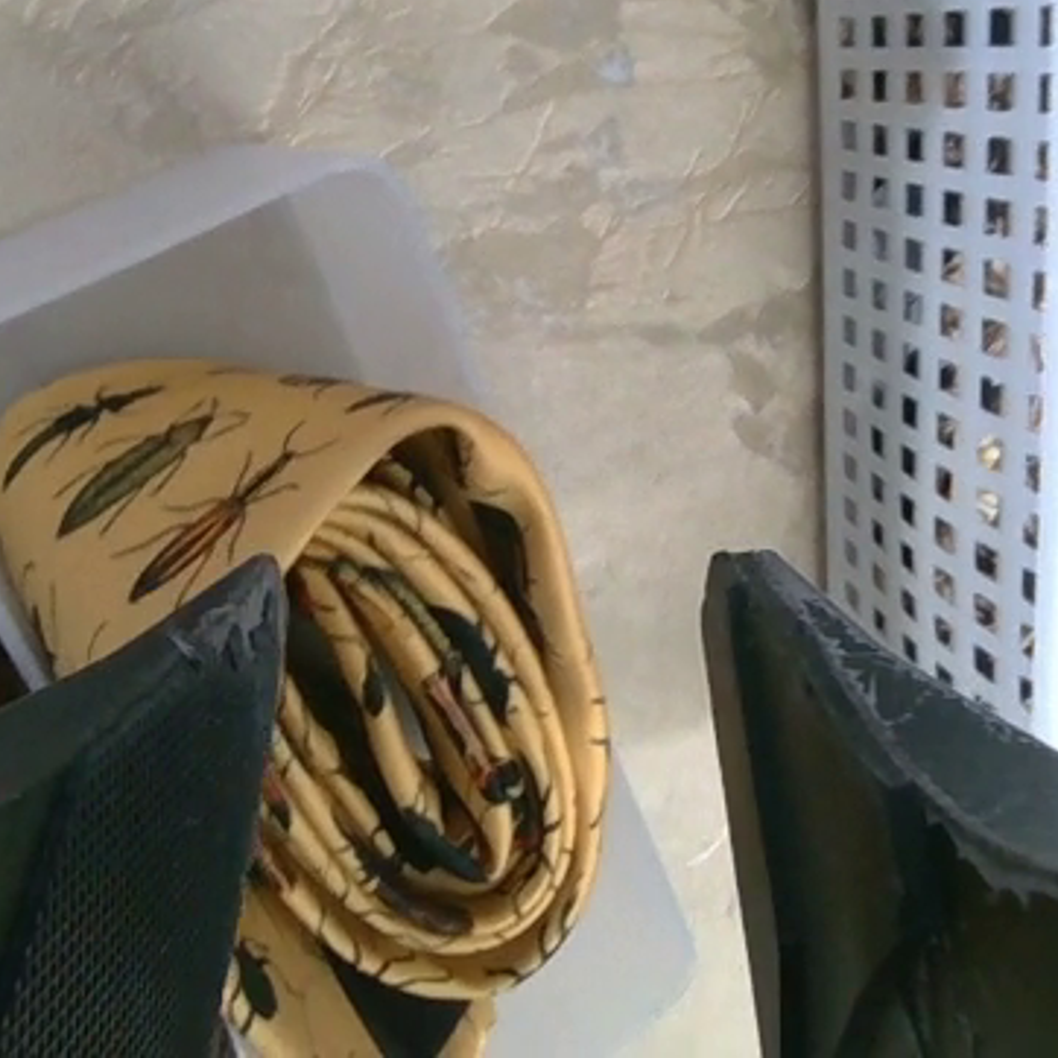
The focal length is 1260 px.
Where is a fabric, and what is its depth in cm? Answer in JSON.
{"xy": [168, 466], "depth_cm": 17.2}
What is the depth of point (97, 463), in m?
0.18
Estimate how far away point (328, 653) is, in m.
0.19
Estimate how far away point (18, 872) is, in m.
0.07
